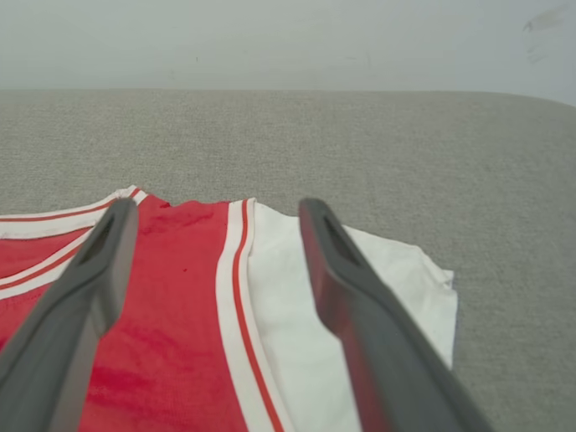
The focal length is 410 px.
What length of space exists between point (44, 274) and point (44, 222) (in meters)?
0.049

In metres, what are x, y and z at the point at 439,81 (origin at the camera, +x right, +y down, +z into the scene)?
(0.204, -0.184, 0.583)

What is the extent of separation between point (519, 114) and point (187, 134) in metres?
0.308

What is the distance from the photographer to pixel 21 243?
0.234 meters

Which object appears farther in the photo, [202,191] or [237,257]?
[202,191]

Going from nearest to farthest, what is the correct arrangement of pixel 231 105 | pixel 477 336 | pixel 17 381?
1. pixel 17 381
2. pixel 477 336
3. pixel 231 105

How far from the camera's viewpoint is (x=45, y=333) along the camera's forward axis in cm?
6.5

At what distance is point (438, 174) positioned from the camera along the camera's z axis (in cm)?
32.1

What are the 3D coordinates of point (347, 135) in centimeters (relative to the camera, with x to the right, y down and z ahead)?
(4.8, -6.9, 35.2)

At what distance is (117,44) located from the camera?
0.517 meters

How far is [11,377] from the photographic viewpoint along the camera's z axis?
58 mm

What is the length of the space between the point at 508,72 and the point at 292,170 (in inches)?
16.71

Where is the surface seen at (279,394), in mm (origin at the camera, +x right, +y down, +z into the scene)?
(-5, 79, 188)

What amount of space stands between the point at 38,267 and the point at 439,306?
22.3 cm

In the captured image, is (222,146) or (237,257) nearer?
(237,257)

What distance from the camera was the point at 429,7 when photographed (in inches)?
20.25

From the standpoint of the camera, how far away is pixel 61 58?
52.2 cm

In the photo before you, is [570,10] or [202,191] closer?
[202,191]

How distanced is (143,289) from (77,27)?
0.456 m

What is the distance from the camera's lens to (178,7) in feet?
1.609

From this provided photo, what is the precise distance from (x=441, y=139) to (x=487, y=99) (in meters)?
0.115

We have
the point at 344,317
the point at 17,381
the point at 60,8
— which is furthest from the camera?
the point at 60,8

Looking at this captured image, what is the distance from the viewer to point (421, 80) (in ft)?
1.901
